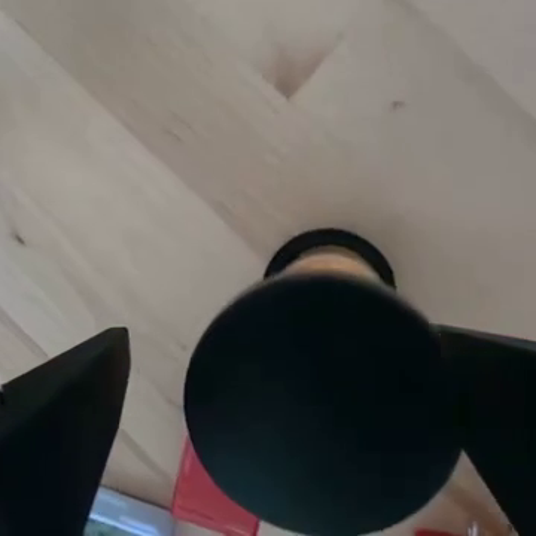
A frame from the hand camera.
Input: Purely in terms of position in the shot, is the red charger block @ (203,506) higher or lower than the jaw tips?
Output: The red charger block @ (203,506) is lower in the shot.
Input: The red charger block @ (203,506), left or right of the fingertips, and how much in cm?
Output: About 2.3 cm to the left, I think.
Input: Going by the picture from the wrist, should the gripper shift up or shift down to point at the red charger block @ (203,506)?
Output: Down, in the image.
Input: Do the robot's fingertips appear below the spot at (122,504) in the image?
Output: No.
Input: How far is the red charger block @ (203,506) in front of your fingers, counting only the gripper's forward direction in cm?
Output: I'd say 4.2 cm.
